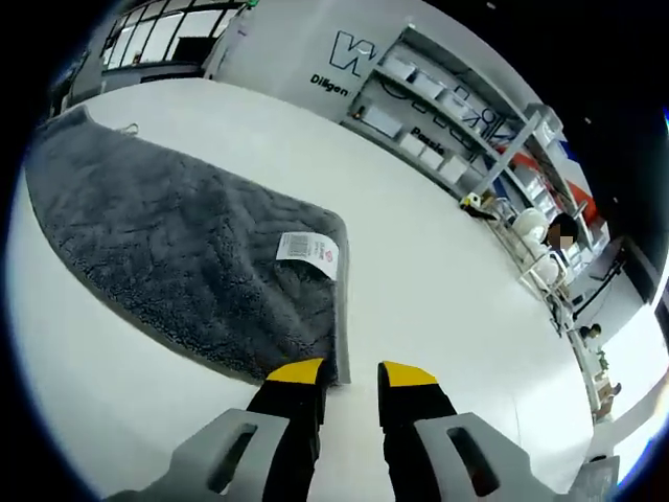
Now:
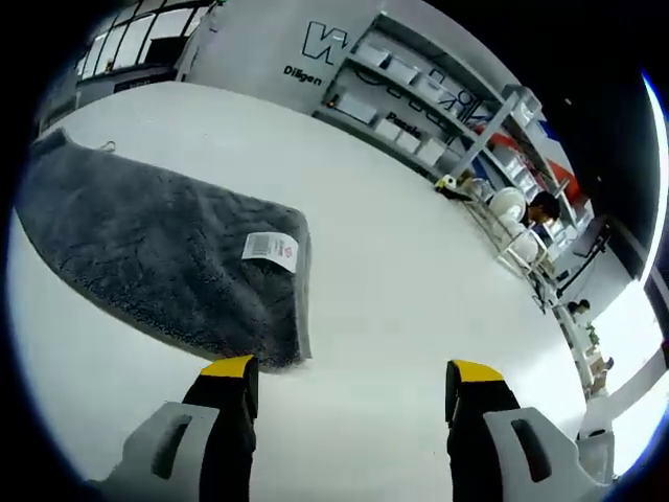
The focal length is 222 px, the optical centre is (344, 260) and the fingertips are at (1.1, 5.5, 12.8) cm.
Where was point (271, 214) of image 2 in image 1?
[307, 214]
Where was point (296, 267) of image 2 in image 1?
[337, 274]
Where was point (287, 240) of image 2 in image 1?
[328, 242]
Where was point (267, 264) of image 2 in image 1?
[304, 268]
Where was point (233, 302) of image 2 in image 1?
[264, 311]
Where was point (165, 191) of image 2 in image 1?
[188, 178]
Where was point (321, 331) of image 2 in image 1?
[359, 349]
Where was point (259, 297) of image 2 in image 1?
[295, 307]
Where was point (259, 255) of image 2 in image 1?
[297, 257]
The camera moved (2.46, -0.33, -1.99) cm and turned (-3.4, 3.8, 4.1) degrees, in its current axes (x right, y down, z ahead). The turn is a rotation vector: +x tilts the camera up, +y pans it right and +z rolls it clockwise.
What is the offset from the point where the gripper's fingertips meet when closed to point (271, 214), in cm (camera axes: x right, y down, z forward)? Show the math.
In image 1: (307, 214)
Lens distortion: too large to triangulate
Estimated depth ≈ 21.2 cm
Right of the camera ≈ -7.4 cm
Down from the camera ≈ -4.6 cm
From the fingertips = (right, down, depth) - fingertips = (-7.4, -4.6, 21.2) - (1.1, 5.5, 12.8) = (-8.5, -10.1, 8.4) cm
Would closing now pinch that exact spot? no
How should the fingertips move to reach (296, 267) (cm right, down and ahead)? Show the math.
In image 1: (337, 274)
Lens distortion: small
Corrected for the turn = (337, 274) rotated by (3.4, -3.8, -4.1) degrees = (323, 262)
Disparity in x = 323 - 296 = 27 px
Pixels from centre = 323 - 344 = -21 px
Depth = (focal length · move right - pixels from centre · move ahead) / disparity = (222 · 2.46 - (-21) · (-1.99)) / 27 = (546.12 - 41.79) / 27 = 504.33 / 27 = 18.7 cm
Right of the camera ≈ -4.2 cm
Down from the camera ≈ 0.6 cm
From the fingertips = (right, down, depth) - fingertips = (-4.2, 0.6, 18.7) - (1.1, 5.5, 12.8) = (-5.3, -4.9, 5.9) cm
Would closing now pinch that exact spot? no
